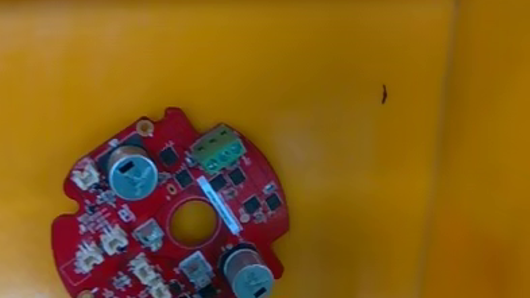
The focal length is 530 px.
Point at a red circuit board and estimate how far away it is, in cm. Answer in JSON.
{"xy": [258, 204], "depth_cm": 20.8}
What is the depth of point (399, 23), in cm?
19.4
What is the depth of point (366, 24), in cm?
19.3
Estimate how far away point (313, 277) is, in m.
0.227
